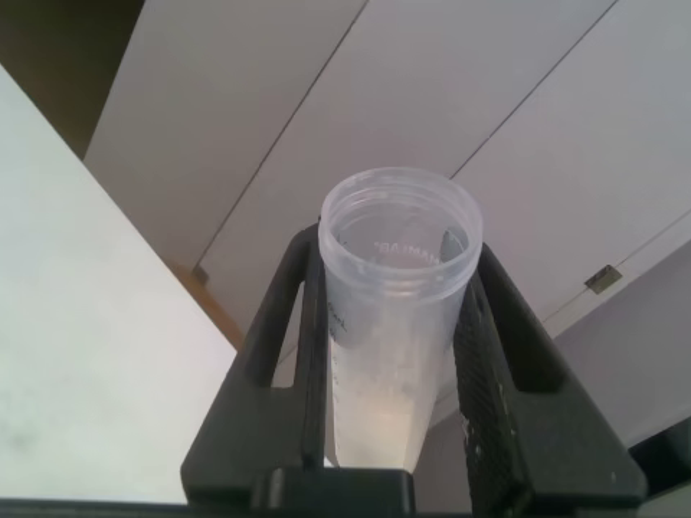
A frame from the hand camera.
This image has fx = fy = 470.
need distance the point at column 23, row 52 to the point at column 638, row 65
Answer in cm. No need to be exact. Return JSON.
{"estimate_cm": 211}
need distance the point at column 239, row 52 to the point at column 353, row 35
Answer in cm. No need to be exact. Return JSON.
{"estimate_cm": 27}
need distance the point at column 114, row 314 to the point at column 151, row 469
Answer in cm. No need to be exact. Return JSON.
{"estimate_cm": 12}
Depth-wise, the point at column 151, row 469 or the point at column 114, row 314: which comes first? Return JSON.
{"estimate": "point at column 151, row 469"}
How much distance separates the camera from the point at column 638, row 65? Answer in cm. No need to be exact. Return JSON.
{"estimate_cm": 74}
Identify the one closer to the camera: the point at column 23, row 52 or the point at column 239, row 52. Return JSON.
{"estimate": "point at column 239, row 52"}
